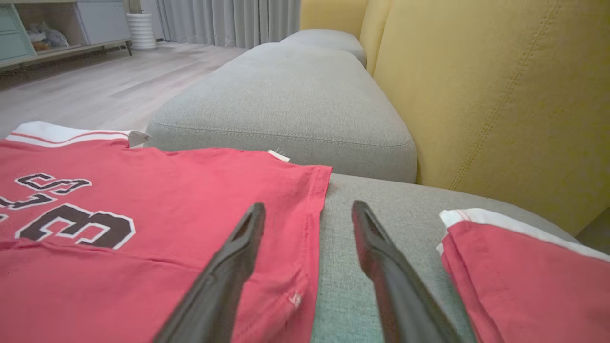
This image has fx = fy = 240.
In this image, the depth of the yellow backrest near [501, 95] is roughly 31.3cm.
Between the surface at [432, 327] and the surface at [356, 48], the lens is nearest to the surface at [432, 327].
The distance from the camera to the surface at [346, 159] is 42.9cm.
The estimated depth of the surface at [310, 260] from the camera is 16.5cm.
